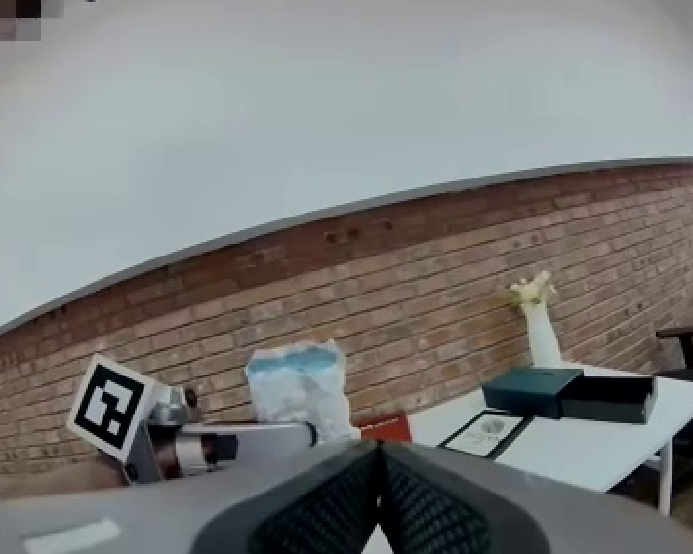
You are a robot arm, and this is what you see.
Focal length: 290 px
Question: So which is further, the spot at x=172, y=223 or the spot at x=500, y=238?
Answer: spot at x=500, y=238

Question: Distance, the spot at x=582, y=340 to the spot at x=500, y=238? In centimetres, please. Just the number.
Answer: 53.0

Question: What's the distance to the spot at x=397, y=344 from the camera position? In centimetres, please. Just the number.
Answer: 91.4

